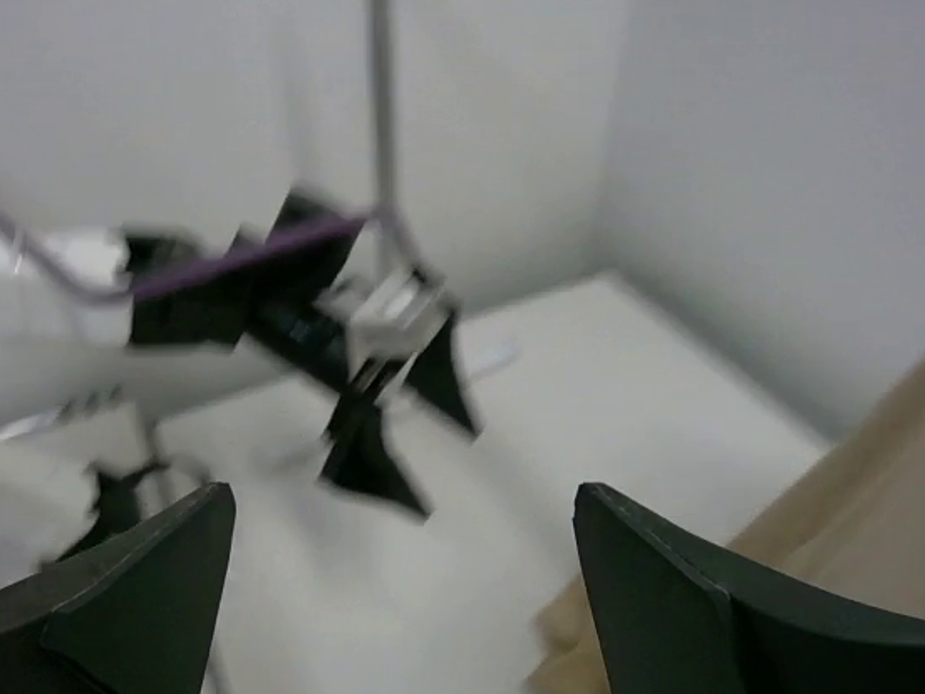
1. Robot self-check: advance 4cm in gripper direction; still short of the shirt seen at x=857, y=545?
Yes
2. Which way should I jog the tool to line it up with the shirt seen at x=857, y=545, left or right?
right
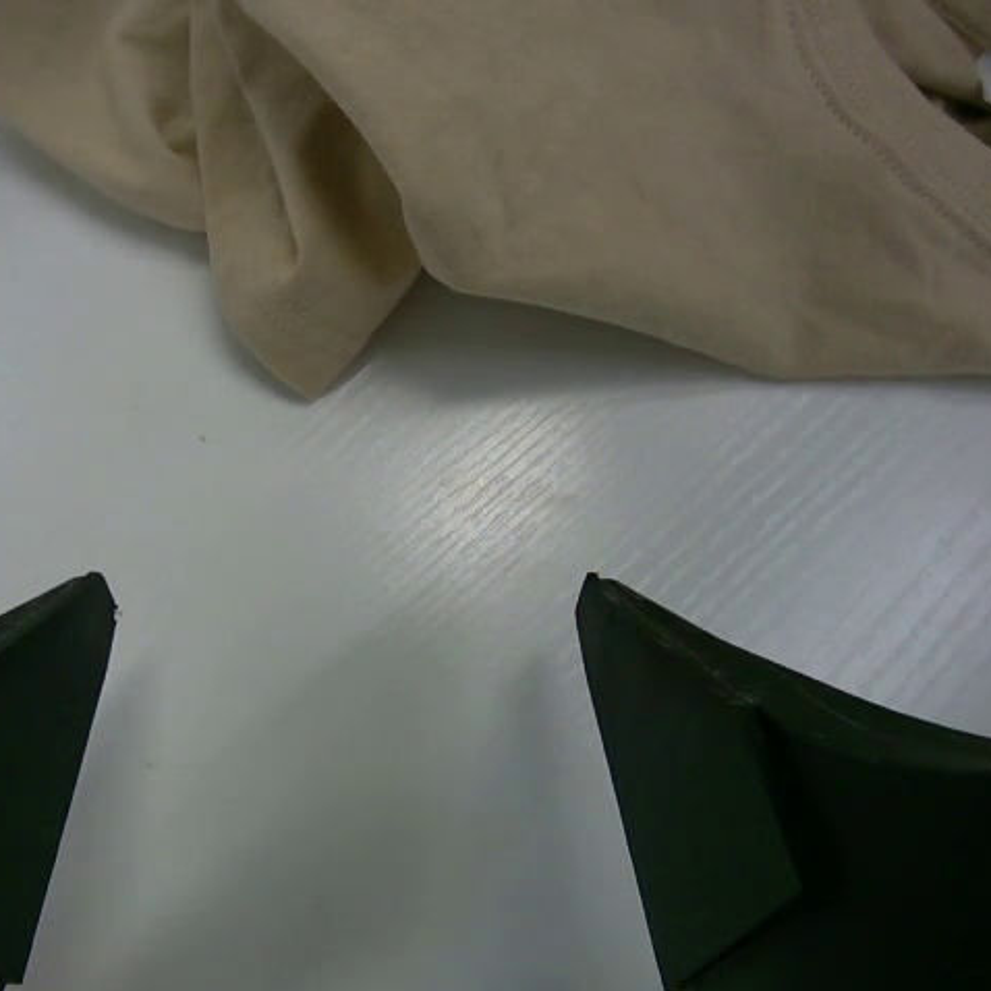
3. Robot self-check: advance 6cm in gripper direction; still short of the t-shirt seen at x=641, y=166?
Yes
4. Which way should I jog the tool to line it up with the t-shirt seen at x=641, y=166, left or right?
right
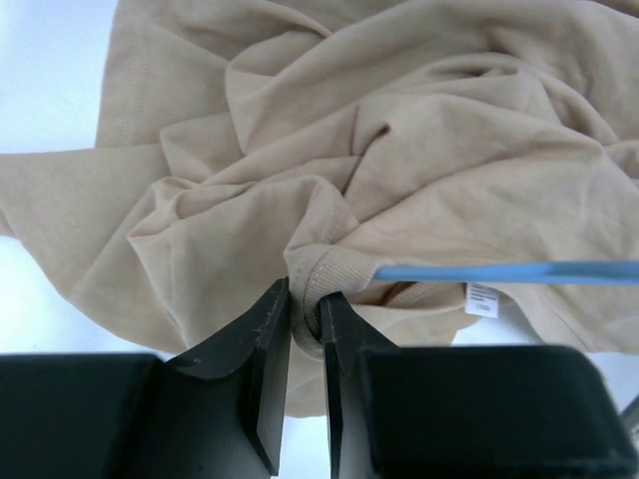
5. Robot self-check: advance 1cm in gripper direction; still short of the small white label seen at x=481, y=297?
Yes
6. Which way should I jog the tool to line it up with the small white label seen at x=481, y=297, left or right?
right
